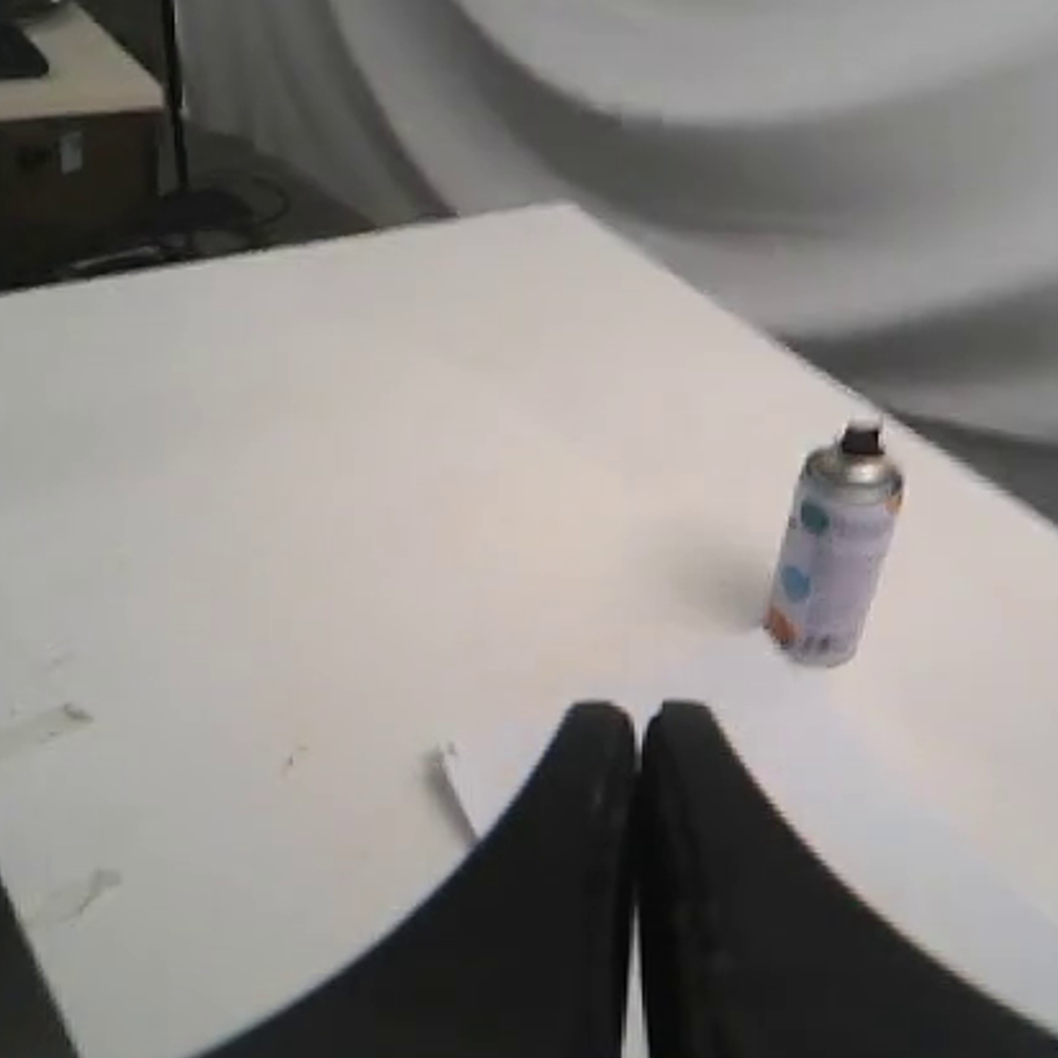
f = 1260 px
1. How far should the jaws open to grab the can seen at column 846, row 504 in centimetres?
5.7 centimetres or so.
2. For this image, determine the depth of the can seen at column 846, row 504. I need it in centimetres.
Its depth is about 70.8 centimetres.
